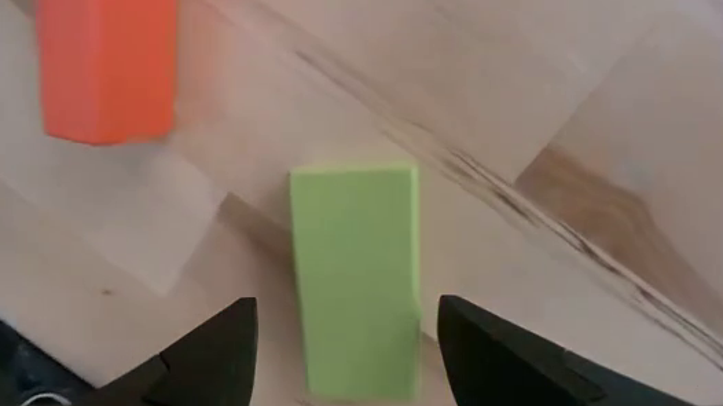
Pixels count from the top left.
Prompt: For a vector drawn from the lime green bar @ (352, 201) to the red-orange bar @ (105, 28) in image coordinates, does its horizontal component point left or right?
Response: Left

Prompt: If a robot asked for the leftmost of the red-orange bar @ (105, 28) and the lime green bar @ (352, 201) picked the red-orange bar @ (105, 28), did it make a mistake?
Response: No

